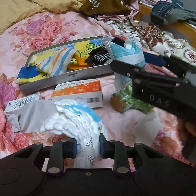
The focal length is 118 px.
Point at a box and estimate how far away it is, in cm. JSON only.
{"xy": [78, 92], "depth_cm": 27.3}
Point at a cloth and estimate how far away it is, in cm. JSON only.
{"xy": [35, 116], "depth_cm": 25.4}
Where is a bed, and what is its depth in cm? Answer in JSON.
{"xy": [1, 52], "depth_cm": 44.4}
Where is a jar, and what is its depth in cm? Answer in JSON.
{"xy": [120, 102], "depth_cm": 27.0}
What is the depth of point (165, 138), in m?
0.241
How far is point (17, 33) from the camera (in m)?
0.491
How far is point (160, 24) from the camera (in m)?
0.360
